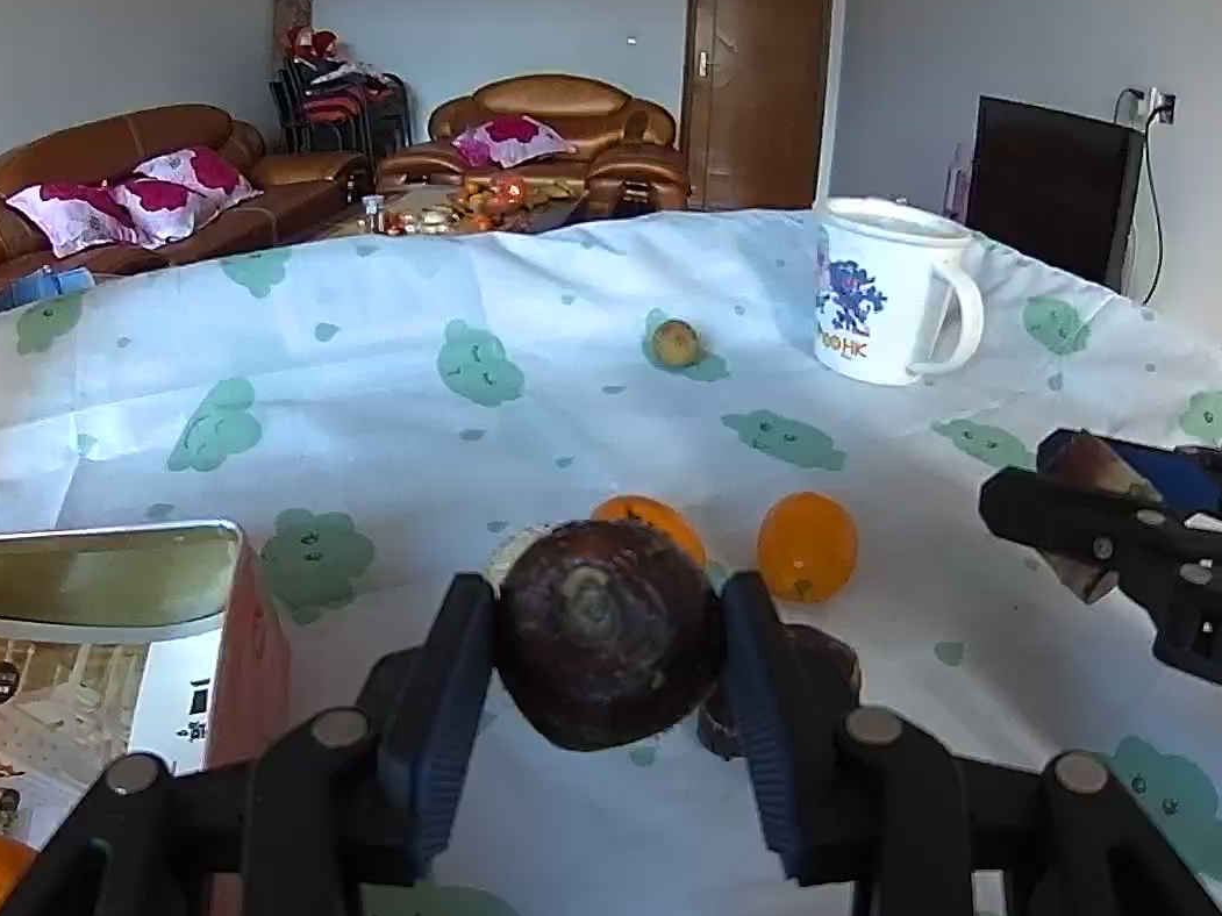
Q1. If a detector's box for the dark brown round fruit located at (611, 627) landed squarely on the orange located at (810, 538), is the box displaced to the right or left of where it belongs?
A1. right

Q2. Consider two claims. First: the dark brown round fruit located at (611, 627) is farther from the lens than the orange located at (810, 538). Second: the orange located at (810, 538) is farther from the lens than the dark brown round fruit located at (611, 627). Which one is correct, the first claim or the second claim?
A2. the second claim

Q3. Is it correct to say that the dark brown round fruit located at (611, 627) sits nearer to the camera than the orange located at (810, 538)?
A3. yes

Q4. If a scanner bar swept this photo starting at its right side, which would it pass over sooner, the dark brown round fruit located at (611, 627) or the orange located at (810, 538)?
A4. the orange

